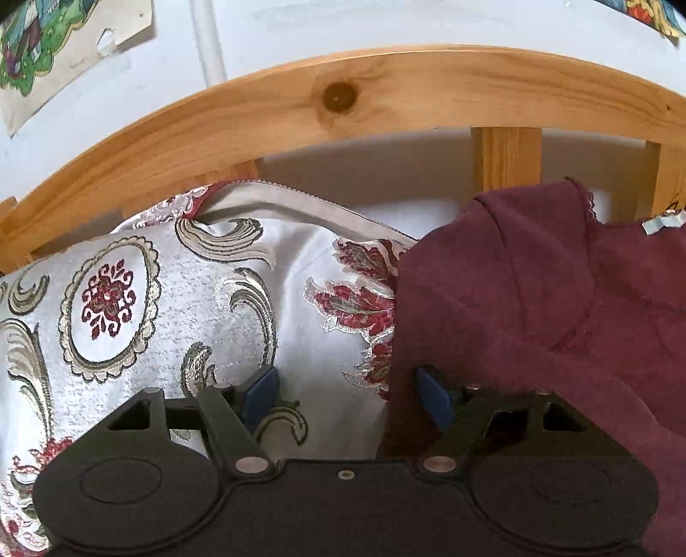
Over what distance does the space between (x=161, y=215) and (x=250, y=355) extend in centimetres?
10.3

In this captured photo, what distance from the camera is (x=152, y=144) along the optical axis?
166 mm

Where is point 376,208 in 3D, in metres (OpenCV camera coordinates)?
(0.020, -0.059, 0.213)

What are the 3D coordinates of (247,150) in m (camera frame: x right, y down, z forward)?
(-0.060, -0.087, 0.173)

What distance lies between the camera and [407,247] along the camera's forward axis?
0.585 feet

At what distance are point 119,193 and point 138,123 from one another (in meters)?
0.052

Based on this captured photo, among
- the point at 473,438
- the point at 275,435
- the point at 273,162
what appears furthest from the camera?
the point at 273,162

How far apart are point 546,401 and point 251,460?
8.5cm

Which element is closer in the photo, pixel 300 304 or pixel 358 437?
pixel 358 437

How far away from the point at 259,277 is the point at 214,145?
0.303 feet

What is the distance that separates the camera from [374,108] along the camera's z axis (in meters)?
0.160

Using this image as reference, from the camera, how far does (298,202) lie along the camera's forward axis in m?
0.183

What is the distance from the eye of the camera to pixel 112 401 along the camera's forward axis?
0.109 metres

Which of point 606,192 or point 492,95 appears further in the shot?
point 606,192

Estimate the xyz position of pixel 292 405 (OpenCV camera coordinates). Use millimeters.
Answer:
(-25, 51, 140)

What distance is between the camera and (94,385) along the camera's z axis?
108 mm

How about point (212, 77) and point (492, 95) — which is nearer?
point (492, 95)

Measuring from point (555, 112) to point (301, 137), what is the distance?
0.165 m

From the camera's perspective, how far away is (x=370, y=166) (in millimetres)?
197

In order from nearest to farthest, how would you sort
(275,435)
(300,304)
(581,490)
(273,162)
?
(581,490)
(275,435)
(300,304)
(273,162)

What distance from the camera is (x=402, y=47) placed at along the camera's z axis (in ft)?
0.477

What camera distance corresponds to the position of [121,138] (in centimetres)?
16.1

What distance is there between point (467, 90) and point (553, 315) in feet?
0.451
